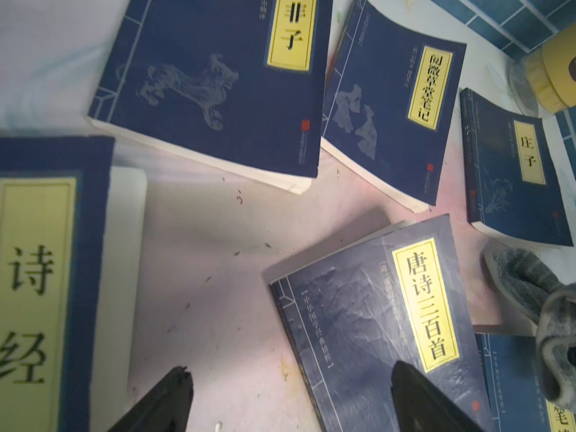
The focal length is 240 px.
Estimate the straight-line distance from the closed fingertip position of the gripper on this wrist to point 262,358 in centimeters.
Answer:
5.7

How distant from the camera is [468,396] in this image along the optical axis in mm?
185

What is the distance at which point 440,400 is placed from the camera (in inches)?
2.62

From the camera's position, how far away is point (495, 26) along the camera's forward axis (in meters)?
0.44

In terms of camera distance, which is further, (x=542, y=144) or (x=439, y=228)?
(x=542, y=144)

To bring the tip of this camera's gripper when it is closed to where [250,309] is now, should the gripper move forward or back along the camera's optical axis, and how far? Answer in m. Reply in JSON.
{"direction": "forward", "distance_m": 0.053}

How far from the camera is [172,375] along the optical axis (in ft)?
0.27

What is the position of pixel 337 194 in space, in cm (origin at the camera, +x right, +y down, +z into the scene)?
(4.0, -1.5, 19.7)

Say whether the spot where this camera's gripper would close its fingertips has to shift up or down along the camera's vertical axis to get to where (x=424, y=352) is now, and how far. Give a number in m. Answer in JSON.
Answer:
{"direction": "down", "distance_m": 0.040}

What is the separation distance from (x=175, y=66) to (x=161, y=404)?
0.541 ft

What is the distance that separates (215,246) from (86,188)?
6.9cm

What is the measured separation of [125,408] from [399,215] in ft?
0.75

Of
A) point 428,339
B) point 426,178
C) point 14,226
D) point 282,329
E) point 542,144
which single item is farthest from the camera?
point 542,144

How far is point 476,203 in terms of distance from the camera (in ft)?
0.88

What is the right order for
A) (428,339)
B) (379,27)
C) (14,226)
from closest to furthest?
(14,226), (428,339), (379,27)

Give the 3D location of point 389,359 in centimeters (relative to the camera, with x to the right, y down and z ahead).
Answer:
(7.3, 9.7, 16.6)

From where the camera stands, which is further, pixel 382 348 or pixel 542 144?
pixel 542 144

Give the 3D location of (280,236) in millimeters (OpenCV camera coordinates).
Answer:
(-5, 14, 166)

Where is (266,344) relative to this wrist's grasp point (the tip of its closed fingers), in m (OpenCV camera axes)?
(-0.015, 0.018, 0.052)

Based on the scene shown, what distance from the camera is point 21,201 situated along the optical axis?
0.09 m

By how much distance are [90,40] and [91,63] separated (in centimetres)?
1.4

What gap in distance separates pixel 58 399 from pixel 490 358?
1.032ft

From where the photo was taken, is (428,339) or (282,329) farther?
(428,339)

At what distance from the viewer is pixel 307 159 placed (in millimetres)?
160

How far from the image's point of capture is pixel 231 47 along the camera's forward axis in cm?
17.1

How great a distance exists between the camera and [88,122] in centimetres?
13.4

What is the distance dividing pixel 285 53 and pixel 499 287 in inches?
11.87
